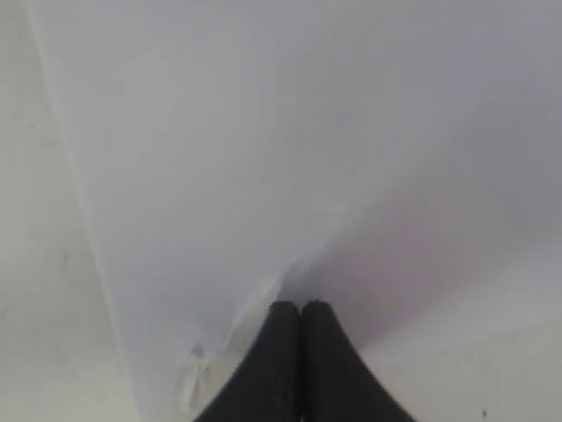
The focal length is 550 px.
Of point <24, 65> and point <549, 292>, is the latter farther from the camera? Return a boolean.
true
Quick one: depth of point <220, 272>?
roughly 4.7 inches
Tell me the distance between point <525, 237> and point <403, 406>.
roughly 2.0 inches
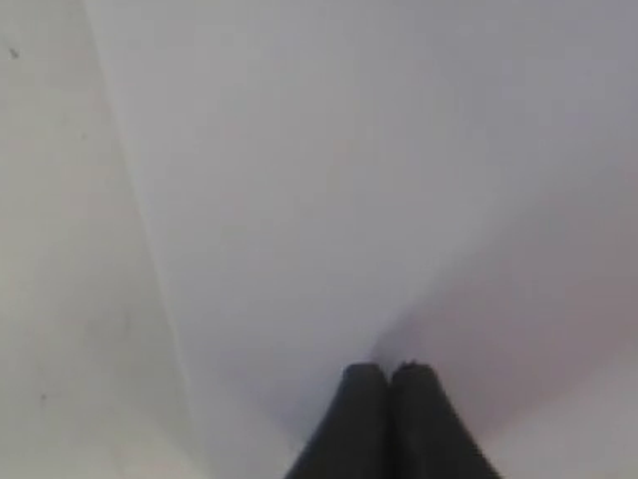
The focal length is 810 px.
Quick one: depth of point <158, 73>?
roughly 4.5 inches
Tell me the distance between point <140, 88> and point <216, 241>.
roughly 0.9 inches
